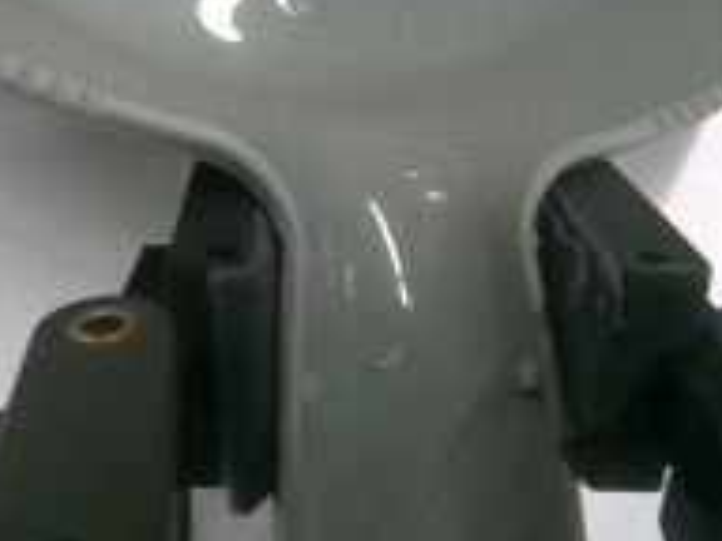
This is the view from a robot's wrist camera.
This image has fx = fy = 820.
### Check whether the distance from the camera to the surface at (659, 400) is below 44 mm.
no

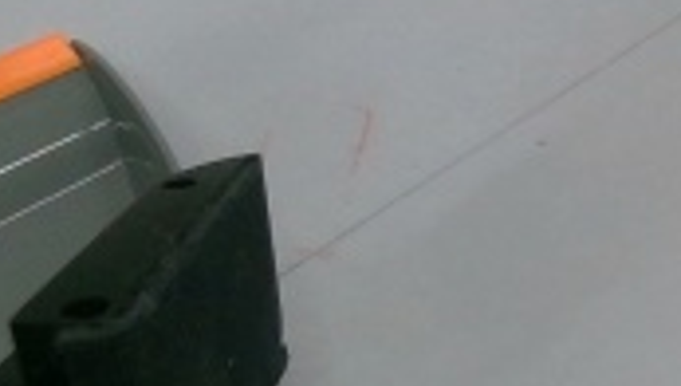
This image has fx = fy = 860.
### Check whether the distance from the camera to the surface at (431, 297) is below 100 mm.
no

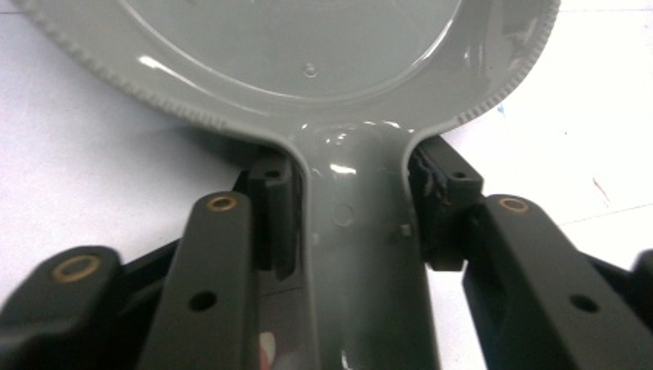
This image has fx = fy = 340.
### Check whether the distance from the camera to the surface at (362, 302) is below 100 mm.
yes

